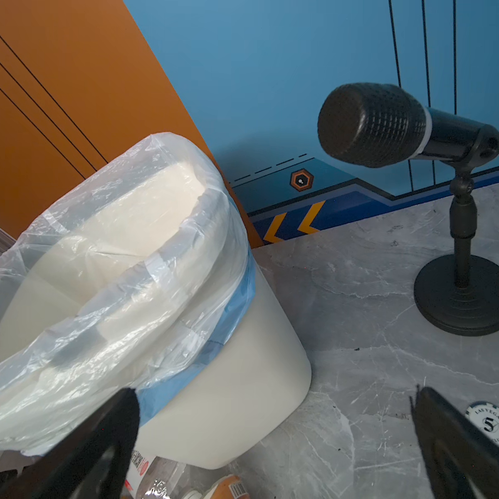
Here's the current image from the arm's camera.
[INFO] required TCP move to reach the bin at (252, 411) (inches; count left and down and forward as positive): [+0.9, +8.0, +5.2]
